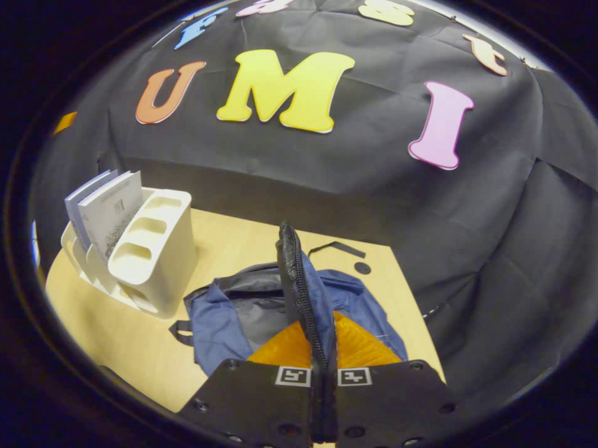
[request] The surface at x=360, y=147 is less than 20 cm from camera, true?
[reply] No
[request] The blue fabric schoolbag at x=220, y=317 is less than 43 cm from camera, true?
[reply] Yes
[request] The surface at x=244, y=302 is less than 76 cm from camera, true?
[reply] Yes
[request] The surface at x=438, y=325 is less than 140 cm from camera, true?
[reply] Yes
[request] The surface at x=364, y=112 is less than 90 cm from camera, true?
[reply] Yes
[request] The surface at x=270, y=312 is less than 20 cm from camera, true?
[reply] No
